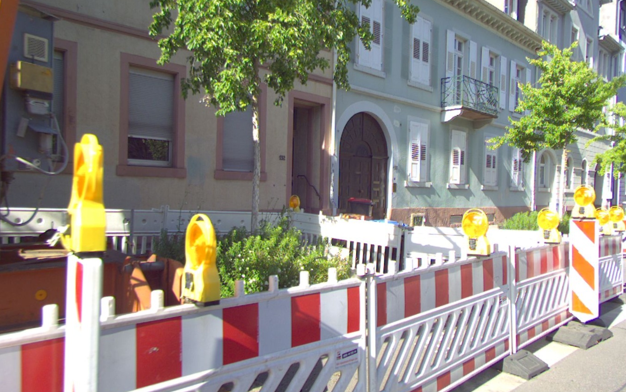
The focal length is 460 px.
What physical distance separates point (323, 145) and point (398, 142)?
3440mm

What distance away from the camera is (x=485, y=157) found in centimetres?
1946

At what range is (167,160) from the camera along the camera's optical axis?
32.4ft

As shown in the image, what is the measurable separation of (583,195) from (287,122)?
23346mm

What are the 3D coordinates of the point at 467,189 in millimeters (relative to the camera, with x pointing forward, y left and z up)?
(18483, -6116, 233)

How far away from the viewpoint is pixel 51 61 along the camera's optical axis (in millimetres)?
3111

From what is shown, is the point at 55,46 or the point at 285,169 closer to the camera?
the point at 55,46

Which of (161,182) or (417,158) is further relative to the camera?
(417,158)

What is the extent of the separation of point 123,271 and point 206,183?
3.95 m

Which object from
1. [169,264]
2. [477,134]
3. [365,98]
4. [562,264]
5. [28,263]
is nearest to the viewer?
[28,263]

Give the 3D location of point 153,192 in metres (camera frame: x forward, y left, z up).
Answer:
(9.47, 3.32, 0.07)

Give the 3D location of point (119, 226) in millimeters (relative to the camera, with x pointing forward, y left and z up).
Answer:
(6214, 2645, -409)

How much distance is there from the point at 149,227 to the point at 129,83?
390cm

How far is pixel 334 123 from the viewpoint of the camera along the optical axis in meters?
13.0

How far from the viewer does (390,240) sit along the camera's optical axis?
6.92 meters

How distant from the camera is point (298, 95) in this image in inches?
479

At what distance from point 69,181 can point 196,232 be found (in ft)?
11.2

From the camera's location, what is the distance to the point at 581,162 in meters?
27.4

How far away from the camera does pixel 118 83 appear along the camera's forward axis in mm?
8870

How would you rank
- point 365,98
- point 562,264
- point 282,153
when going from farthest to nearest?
1. point 365,98
2. point 282,153
3. point 562,264

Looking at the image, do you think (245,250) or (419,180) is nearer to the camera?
(245,250)

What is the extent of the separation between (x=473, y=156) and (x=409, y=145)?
14.6 ft

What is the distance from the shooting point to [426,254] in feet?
21.7
